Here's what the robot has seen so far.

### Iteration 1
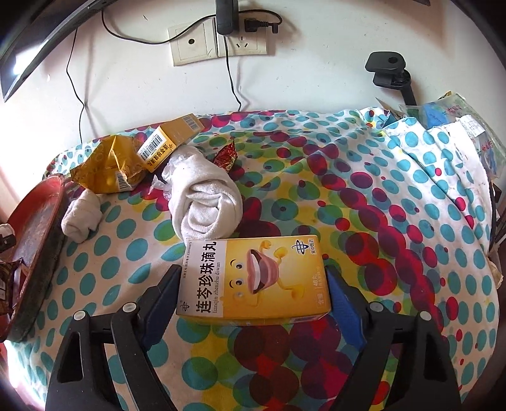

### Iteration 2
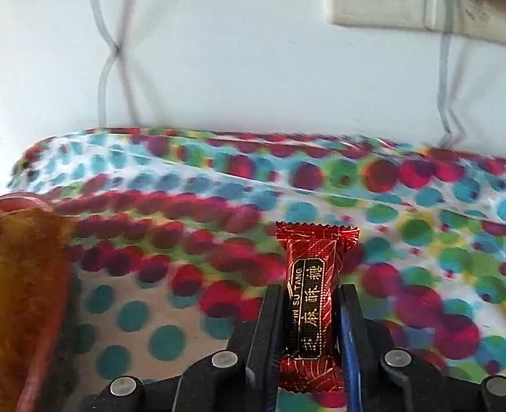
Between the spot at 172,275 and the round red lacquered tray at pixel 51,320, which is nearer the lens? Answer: the round red lacquered tray at pixel 51,320
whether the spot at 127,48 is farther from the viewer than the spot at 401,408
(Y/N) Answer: Y
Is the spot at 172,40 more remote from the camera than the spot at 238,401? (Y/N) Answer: Y
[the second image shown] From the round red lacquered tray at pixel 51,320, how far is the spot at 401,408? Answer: around 7.3 inches
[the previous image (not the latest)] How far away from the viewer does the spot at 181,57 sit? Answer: around 9.6 inches
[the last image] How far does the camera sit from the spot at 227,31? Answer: around 11.7 inches
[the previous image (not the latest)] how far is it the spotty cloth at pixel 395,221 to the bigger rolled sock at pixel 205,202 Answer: around 6.9 inches
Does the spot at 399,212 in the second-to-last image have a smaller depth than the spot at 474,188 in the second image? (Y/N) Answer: Y
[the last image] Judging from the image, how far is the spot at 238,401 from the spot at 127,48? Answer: around 15.3 inches
